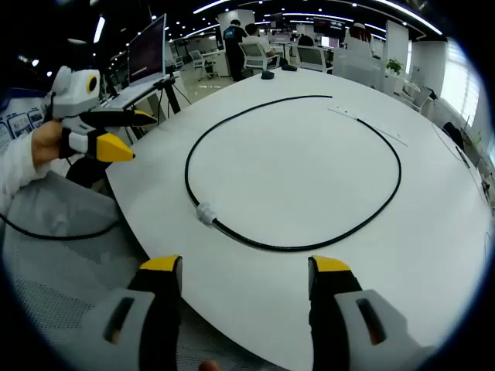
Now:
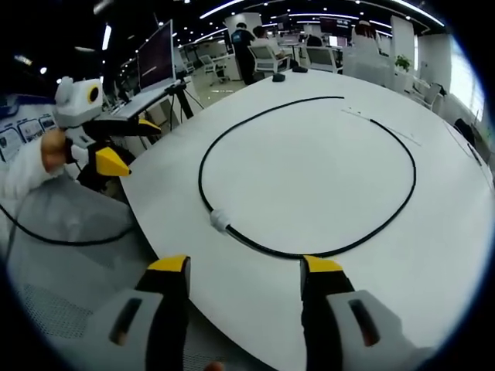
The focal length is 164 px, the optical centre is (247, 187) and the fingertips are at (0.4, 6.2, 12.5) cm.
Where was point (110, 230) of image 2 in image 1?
[97, 224]
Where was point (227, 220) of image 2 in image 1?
[213, 214]
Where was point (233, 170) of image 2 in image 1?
[219, 165]
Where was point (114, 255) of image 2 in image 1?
[102, 250]
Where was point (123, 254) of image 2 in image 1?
[110, 249]
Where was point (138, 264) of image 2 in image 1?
[125, 258]
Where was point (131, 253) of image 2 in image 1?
[118, 246]
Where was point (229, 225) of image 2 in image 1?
[215, 219]
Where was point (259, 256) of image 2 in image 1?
[246, 250]
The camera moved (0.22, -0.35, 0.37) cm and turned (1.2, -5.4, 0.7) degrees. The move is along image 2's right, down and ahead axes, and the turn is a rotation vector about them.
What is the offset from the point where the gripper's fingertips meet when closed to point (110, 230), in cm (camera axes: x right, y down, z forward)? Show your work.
Match in image 1: (97, 224)
Lens distortion: too large to triangulate
Depth by eye: about 21.0 cm
Right of the camera: about -24.7 cm
Down from the camera: about 7.9 cm
From the fingertips = (right, down, depth) - fingertips = (-24.7, 7.9, 21.0) - (0.4, 6.2, 12.5) = (-25.1, 1.7, 8.5) cm
Between the fingers? no
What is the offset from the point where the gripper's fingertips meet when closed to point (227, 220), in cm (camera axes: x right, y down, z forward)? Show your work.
Match in image 1: (213, 214)
Lens distortion: small
With the camera's turn undone = (213, 214) rotated by (-1.2, 5.4, -0.7) degrees = (229, 217)
Shift in y = 217 - 220 = -3 px, too small to triangulate
Depth by eye: about 23.2 cm
Right of the camera: about -2.9 cm
Down from the camera: about 4.9 cm
From the fingertips = (right, down, depth) - fingertips = (-2.9, 4.9, 23.2) - (0.4, 6.2, 12.5) = (-3.3, -1.3, 10.7) cm
Between the fingers? no
